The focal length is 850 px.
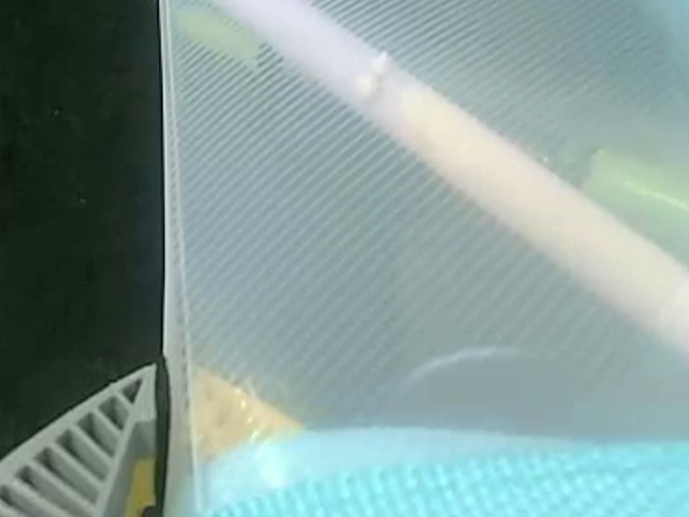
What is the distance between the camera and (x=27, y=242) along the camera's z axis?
23.9 cm

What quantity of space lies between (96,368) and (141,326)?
0.02m

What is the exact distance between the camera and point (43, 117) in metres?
0.24

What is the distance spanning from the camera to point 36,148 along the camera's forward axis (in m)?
0.24

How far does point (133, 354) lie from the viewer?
9.68 inches

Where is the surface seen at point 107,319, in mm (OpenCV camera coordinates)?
(-69, 18, 243)

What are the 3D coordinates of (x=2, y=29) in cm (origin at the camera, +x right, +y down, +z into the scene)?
(-9.9, -6.7, 24.1)

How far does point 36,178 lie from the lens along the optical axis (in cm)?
24.1

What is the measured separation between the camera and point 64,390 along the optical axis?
242mm

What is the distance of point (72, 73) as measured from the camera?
24.5 cm

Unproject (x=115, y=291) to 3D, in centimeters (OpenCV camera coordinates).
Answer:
(-6.7, 1.0, 24.3)

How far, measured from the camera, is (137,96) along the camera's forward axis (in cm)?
25.0

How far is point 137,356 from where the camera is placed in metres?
0.25
